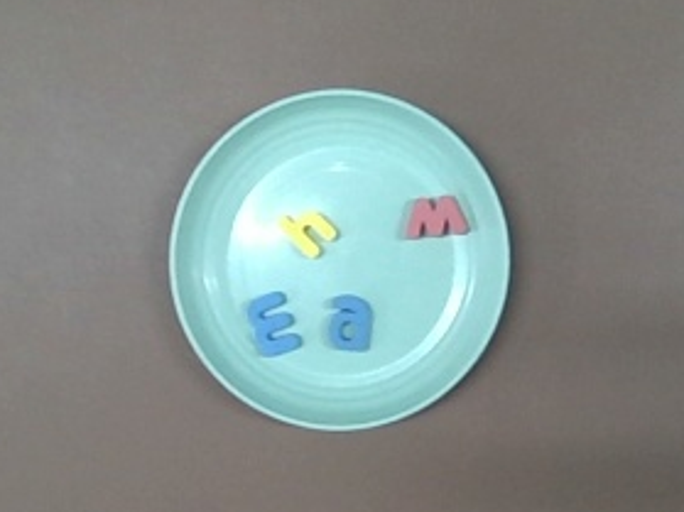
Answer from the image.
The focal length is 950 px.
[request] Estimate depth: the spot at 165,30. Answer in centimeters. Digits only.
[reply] 59.1
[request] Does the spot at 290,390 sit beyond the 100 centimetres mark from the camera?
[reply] No.
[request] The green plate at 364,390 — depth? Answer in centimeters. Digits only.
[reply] 57.8
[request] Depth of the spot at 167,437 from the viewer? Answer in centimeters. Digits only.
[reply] 59.2
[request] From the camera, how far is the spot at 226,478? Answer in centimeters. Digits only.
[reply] 59.0
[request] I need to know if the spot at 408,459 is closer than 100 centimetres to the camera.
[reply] Yes.
